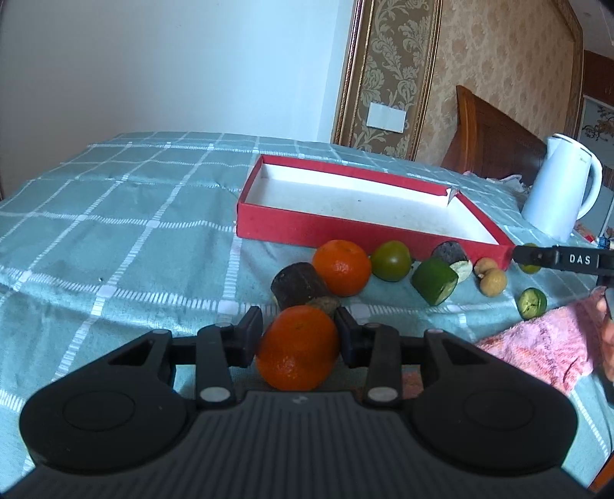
A grasp on the green tomato @ (391, 260) requires a jaw opening of about 3.4 centimetres.
Seen from the camera, the green tomato @ (391, 260) lies at a depth of 21.8 centimetres.
